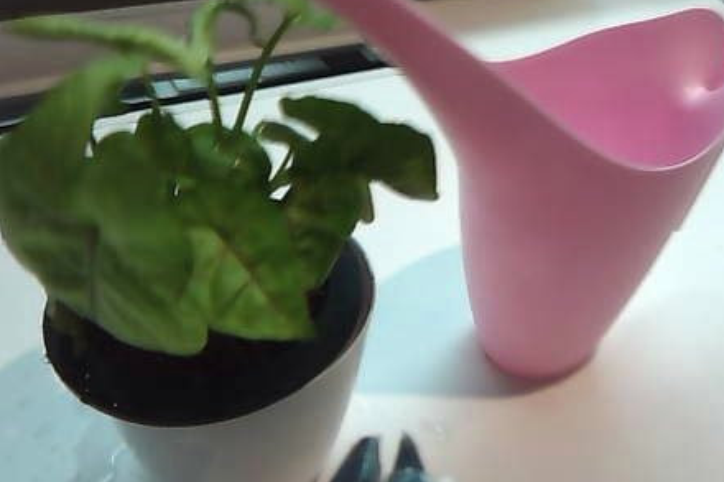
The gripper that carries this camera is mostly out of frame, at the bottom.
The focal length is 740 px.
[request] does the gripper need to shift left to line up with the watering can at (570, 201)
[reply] no
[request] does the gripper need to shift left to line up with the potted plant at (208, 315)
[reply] yes
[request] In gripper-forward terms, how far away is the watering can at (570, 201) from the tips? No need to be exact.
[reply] ~0.21m
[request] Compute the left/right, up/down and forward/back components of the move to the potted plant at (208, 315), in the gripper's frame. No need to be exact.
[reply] left: 0.07m, down: 0.07m, forward: 0.12m
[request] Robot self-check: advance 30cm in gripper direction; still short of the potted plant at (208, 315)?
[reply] no
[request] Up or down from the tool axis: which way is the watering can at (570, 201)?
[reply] down
